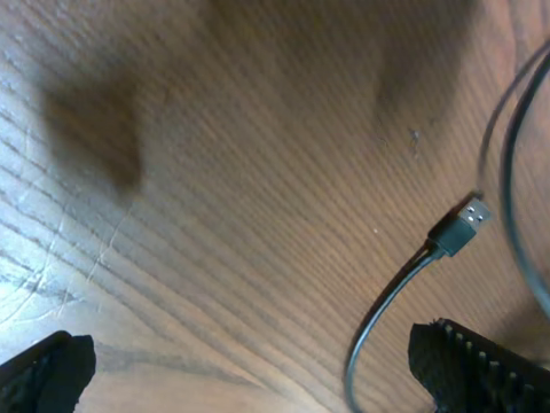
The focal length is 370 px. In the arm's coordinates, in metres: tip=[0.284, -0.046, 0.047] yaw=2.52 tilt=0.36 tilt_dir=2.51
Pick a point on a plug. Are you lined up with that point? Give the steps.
Plug: pixel (455, 228)
Where the gripper would land: (189, 235)
Error right in the picture ≈ 0.136 m
Error up in the picture ≈ -0.020 m
Picture right, in the arm's axes = (cos(yaw), sin(yaw)) = (cos(2.52), sin(2.52)) = (-0.813, 0.582)
Picture up, in the arm's axes = (-sin(yaw), cos(yaw)) = (-0.582, -0.813)
Move = error right · picture right + error up · picture up = 0.136 · (-0.813, 0.582) + (-0.020) · (-0.582, -0.813) = (-0.099, 0.095) m
Target = tip + move = (0.284, -0.046) + (-0.099, 0.095) = (0.185, 0.049) m
Length of the move = √((-0.099)² + 0.095²) = 0.137 m
Lined up (within 0.02 m)? 0.137 ≥ 0.02, so no
